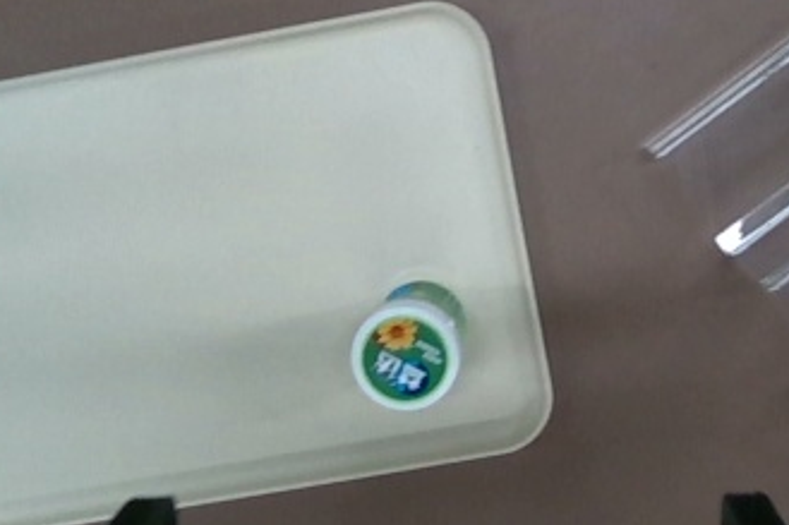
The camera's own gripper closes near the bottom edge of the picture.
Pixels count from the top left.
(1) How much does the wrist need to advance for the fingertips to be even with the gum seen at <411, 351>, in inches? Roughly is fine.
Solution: Still 11 inches.
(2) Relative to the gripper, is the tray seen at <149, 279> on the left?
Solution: Yes
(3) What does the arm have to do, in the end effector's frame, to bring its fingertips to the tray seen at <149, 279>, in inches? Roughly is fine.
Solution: Go 8 inches to the left, 2 inches down and 15 inches forward.
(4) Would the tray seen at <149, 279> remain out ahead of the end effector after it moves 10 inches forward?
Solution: Yes
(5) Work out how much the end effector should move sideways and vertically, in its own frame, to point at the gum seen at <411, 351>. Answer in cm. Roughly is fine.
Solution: In the gripper frame, pointing the fingers straight at the gum seen at <411, 351> calls for a shift of 4 centimetres to the left and 7 centimetres down.
